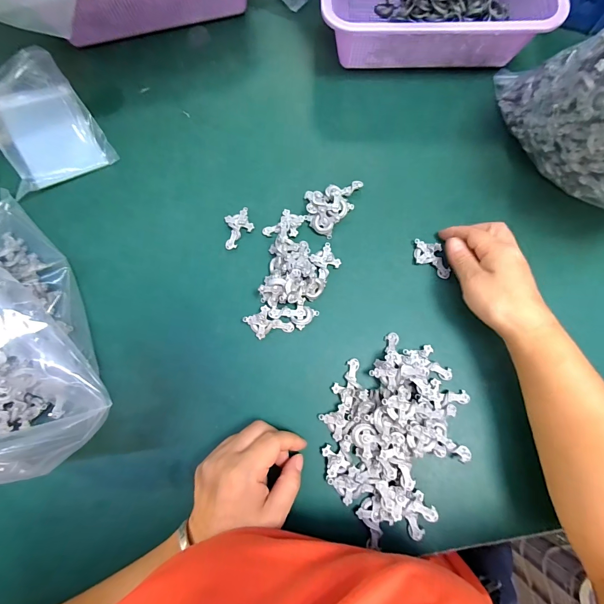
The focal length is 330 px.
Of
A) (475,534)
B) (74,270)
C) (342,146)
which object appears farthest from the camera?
(342,146)

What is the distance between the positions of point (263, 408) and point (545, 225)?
0.369m

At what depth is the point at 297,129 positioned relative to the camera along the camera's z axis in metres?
0.403

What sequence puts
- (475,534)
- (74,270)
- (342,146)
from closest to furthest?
1. (475,534)
2. (74,270)
3. (342,146)

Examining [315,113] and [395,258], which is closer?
[395,258]

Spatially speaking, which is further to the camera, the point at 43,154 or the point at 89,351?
the point at 43,154

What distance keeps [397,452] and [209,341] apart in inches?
8.28

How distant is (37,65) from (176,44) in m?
0.172

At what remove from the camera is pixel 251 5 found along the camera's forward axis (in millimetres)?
451

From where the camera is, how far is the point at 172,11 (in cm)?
41.2

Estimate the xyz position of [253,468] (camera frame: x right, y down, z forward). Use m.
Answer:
(-0.039, 0.133, 0.258)

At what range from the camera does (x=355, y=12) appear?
45.3 centimetres

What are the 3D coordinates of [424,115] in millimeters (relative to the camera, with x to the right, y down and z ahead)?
(148, -227, 401)

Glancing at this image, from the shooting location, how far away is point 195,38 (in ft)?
1.457

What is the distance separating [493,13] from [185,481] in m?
0.647

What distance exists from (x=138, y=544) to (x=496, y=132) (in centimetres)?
58.4

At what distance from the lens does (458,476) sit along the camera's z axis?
30.7cm

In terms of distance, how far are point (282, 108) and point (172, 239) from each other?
0.705 ft

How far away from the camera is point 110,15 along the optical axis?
390 mm

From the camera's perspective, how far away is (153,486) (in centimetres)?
30.5

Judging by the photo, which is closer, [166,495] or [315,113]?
[166,495]

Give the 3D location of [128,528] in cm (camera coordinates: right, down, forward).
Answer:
(-16.0, 20.8, 29.5)

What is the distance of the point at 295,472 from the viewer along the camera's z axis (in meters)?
0.285
